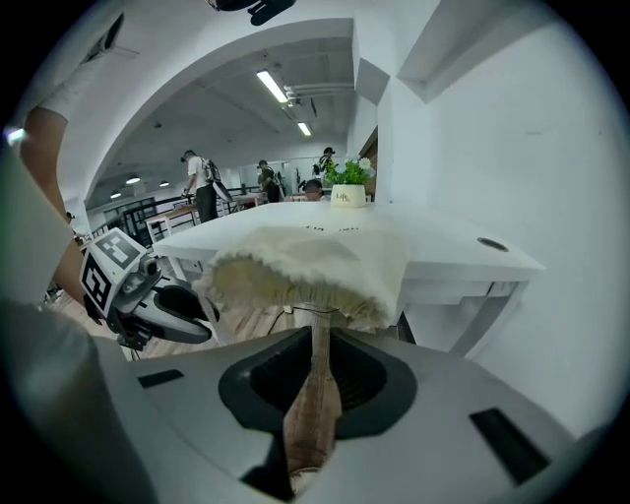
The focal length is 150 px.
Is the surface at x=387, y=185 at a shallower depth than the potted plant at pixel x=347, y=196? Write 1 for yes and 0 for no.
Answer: 0
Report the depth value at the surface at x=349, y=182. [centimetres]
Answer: The camera is 47.2 cm from the surface at x=349, y=182.
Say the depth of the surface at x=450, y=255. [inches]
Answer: The depth is 6.6 in.
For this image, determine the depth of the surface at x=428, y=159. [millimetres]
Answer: The depth is 583 mm.
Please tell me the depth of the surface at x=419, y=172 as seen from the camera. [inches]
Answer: Roughly 24.7 in from the viewpoint.
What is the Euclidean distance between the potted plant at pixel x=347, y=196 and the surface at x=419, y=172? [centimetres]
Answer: About 51.1 cm, straight-line.
